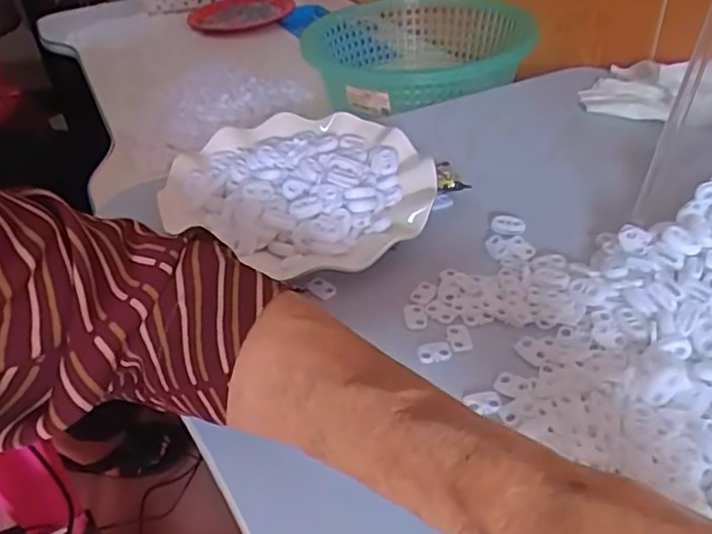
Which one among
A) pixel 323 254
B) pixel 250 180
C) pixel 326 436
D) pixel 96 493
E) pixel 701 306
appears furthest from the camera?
pixel 96 493

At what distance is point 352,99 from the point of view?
0.632 metres

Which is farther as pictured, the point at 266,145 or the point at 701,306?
the point at 266,145

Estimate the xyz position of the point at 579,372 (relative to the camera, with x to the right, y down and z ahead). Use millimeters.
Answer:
(112, 53, 321)

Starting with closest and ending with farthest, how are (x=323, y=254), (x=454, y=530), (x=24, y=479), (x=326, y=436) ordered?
(x=454, y=530) < (x=326, y=436) < (x=323, y=254) < (x=24, y=479)

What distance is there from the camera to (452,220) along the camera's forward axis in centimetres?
44.2

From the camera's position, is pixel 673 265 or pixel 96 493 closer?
pixel 673 265

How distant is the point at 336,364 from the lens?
0.230m

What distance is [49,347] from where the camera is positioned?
25.8 cm

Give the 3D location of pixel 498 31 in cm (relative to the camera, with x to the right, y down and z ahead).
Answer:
(15.3, -25.3, 68.3)

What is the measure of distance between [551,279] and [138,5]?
1015 millimetres

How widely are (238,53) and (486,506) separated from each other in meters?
0.865

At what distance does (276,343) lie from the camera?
24.6 centimetres

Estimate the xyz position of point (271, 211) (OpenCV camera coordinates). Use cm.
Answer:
(-5.4, -3.5, 40.8)

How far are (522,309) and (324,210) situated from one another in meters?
0.135

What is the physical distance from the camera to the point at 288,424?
0.792 ft

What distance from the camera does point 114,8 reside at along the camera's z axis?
1.107m

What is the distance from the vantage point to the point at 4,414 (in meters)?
0.267

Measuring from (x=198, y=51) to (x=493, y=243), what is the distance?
2.318 ft

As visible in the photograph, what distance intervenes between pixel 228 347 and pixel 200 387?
0.022 m

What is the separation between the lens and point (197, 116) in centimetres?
71.0

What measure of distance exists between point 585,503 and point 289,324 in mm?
127
